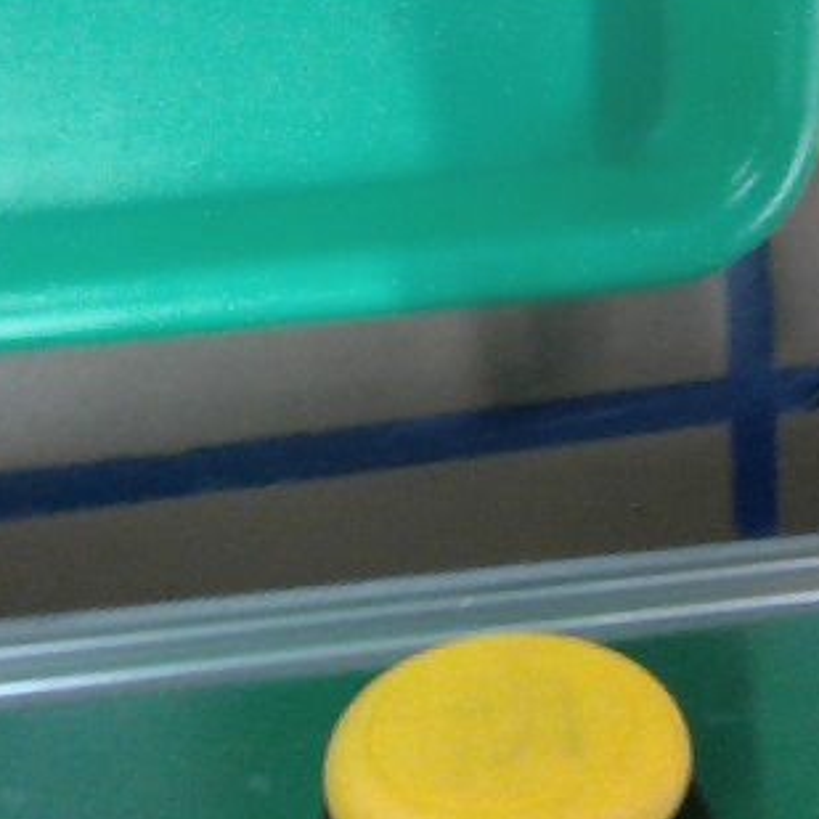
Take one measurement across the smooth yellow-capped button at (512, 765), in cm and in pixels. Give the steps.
Real size ≈ 4.2 cm
Edge pixels: (327, 765), (690, 765)
Apparent size = 690 − 327 = 363 px
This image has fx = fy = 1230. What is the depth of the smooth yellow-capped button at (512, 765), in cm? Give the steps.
Distance = focal length × real size ÷ apparent size = 1230 × 4.2 ÷ 363 = 14.2 cm
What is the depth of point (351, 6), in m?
0.23
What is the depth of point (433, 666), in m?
0.16
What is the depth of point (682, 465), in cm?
26.5
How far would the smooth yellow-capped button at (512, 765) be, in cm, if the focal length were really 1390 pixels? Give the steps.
Distance = focal length × real size ÷ apparent size = 1390 × 4.2 ÷ 363 = 16.1 cm
